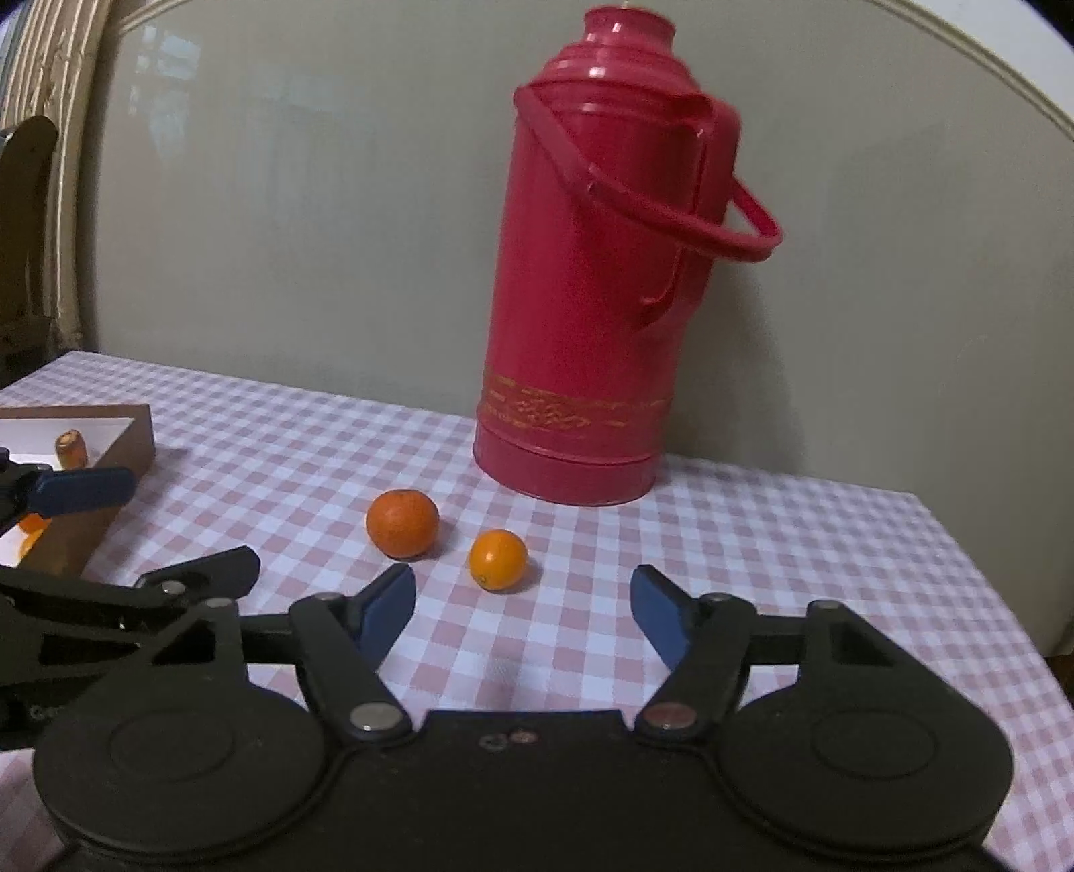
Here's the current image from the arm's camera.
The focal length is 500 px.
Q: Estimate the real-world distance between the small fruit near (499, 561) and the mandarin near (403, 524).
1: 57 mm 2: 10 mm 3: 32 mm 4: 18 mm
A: 1: 57 mm
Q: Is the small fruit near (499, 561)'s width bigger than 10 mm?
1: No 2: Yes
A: 2: Yes
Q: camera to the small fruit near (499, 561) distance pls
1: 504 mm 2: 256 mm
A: 2: 256 mm
